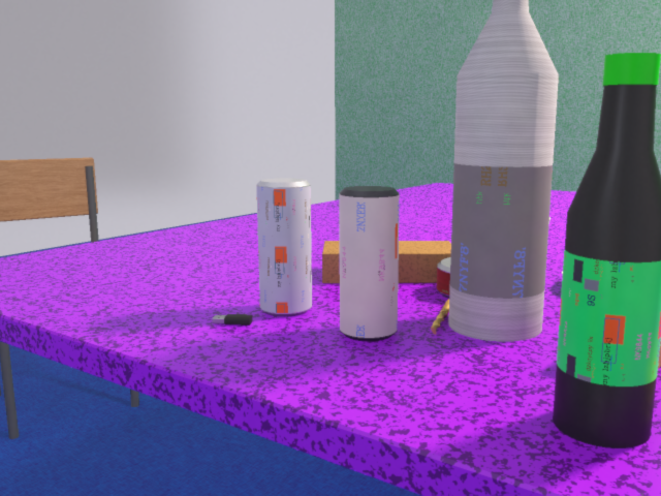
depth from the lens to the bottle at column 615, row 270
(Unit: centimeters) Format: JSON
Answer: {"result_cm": 35.1}
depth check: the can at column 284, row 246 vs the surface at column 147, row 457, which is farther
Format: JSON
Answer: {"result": "surface at column 147, row 457"}
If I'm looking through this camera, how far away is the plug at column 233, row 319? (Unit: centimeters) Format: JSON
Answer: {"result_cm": 60.7}
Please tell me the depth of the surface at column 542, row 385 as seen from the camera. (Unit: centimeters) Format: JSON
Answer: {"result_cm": 46.1}
